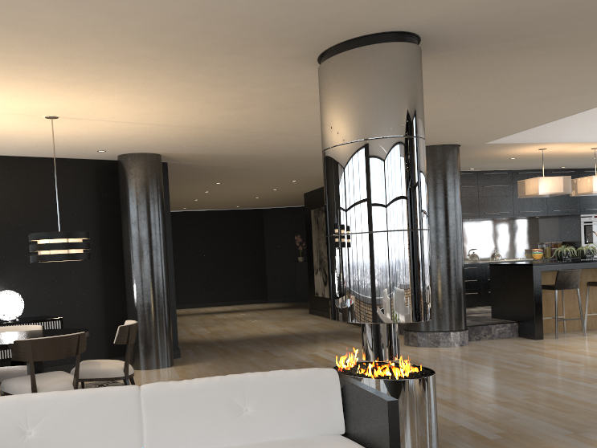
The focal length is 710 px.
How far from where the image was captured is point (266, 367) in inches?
339

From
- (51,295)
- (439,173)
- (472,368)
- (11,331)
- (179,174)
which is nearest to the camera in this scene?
(11,331)

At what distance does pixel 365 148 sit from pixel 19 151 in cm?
531

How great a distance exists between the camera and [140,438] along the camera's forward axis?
3149mm

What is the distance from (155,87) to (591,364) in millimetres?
5392

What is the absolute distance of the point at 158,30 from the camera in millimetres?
4318

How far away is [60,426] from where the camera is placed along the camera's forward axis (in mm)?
3073

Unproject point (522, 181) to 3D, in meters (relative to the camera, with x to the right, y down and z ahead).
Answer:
(3.34, -0.62, 10.64)

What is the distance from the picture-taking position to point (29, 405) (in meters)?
3.08

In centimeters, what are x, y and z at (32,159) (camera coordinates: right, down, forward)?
(-327, -79, 884)

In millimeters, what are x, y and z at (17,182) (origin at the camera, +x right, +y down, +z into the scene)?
(-3416, -497, 8708)

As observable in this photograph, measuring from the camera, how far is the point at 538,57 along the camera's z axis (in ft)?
17.7

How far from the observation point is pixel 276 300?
66.8 feet

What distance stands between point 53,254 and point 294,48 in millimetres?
2949

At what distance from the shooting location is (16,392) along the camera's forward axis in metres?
5.72

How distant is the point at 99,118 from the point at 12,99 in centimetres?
101

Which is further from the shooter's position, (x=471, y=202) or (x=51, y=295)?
(x=471, y=202)

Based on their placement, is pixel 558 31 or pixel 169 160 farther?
pixel 169 160

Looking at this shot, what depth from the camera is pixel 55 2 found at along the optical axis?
3.79m

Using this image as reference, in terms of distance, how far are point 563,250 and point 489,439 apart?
6.07 m

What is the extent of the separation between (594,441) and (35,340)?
4.24 metres

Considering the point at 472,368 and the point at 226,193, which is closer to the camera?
the point at 472,368

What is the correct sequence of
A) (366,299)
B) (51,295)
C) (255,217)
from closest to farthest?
(366,299), (51,295), (255,217)
